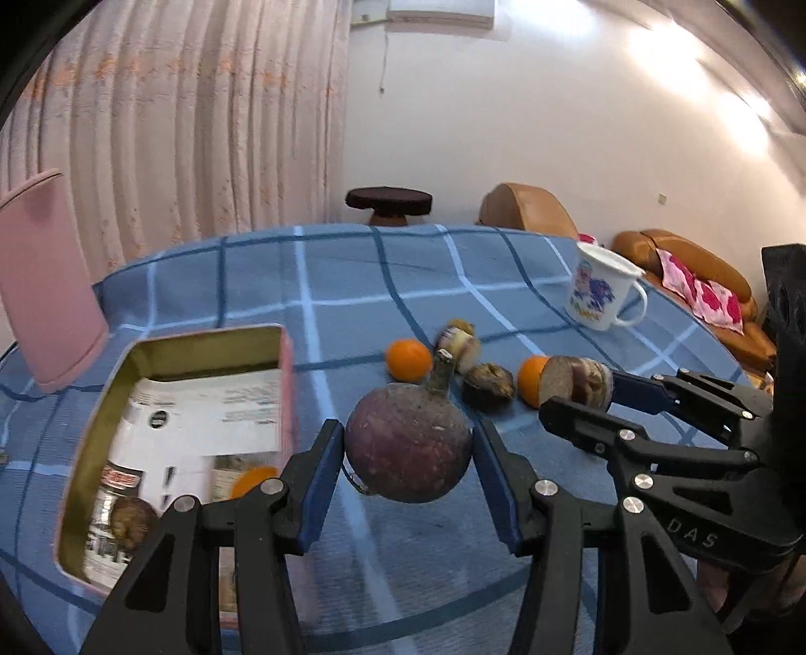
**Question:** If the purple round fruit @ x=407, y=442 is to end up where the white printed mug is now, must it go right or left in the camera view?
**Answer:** right

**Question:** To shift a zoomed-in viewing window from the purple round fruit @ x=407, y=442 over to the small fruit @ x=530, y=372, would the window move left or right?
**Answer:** right

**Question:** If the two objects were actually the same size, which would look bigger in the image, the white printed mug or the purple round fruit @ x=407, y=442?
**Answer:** the purple round fruit

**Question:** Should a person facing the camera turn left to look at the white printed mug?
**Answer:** yes

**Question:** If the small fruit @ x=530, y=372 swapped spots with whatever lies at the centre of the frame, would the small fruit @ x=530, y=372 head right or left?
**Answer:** left

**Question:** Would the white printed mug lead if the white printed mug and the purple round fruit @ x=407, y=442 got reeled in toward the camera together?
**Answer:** no

